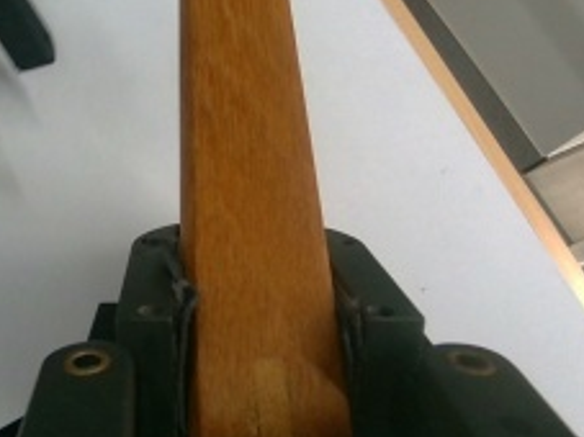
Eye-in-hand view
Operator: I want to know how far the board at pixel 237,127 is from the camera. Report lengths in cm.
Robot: 10.3 centimetres.
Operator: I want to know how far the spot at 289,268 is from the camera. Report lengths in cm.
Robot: 8.9 centimetres.
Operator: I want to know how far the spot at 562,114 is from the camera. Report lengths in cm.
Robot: 172.7 centimetres.
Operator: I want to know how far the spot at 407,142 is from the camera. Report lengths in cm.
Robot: 39.9 centimetres.
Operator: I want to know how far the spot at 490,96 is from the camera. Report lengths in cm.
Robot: 182.5 centimetres.
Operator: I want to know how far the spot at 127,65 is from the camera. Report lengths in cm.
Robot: 30.0 centimetres.
